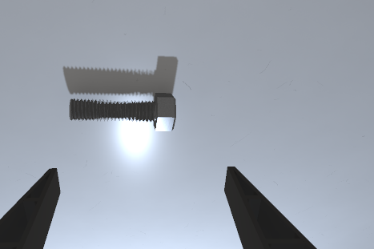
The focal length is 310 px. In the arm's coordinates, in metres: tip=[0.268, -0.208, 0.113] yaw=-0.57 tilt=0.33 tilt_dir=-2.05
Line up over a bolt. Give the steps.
Bolt: pixel (138, 111)
Spot straight below the gripper: (137, 76)
Offset right in the image: about -0.001 m
Offset up in the image: about -0.019 m
Image right, in the arm's axes = (cos(yaw), sin(yaw)) = (cos(-0.57), sin(-0.57)) = (0.842, -0.540)
Image up, in the arm's axes = (-sin(yaw), cos(yaw)) = (0.540, 0.842)
Move = offset right * image right + offset up * image up = -0.001 * (0.842, -0.540) + (-0.019) * (0.540, 0.842) = (-0.011, -0.015) m
New position = tip + move = (0.268, -0.208) + (-0.011, -0.015) = (0.257, -0.223) m
Length of the move = sqrt((-0.011)^2 + (-0.015)^2) = 0.019 m
Lined up already (within 0.02 m)? 0.019 < 0.02, so yes
